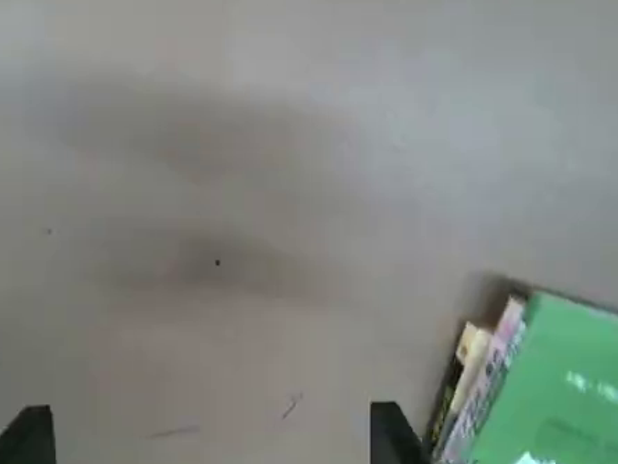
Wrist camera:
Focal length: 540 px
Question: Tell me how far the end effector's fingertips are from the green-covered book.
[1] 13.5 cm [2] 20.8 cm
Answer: 2

